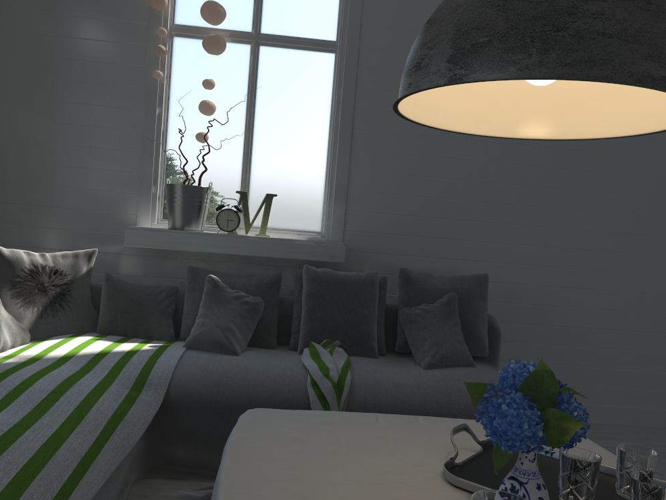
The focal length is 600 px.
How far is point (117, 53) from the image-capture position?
424 centimetres

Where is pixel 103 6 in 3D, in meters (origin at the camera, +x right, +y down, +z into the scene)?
(-1.60, -1.69, 4.22)

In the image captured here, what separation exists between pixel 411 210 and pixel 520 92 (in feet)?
9.57

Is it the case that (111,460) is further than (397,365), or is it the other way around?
(397,365)

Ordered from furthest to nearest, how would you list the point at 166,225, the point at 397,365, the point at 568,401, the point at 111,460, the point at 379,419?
the point at 166,225 > the point at 397,365 > the point at 111,460 > the point at 379,419 > the point at 568,401

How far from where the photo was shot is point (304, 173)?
4.44 metres

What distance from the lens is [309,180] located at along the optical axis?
14.6 feet

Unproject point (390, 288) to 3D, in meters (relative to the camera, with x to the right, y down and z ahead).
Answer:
(0.43, 0.29, 4.44)

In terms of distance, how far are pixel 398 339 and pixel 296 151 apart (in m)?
1.57

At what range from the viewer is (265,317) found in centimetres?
386

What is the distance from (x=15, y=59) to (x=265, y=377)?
2891 millimetres

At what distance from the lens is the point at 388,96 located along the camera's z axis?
4381 millimetres

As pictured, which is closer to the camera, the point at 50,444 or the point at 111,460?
the point at 50,444

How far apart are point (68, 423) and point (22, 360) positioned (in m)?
0.83

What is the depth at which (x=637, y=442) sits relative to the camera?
4.15 metres

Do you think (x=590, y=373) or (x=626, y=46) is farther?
(x=590, y=373)

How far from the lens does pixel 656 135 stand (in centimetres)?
453

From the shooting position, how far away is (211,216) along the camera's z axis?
4400 mm

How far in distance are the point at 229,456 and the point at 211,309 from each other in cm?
220

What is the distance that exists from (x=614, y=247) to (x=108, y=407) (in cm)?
374

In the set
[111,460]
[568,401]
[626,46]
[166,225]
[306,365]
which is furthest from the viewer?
[166,225]

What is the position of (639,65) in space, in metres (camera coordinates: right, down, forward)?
(0.49, -0.30, 0.97)

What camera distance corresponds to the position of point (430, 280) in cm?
404
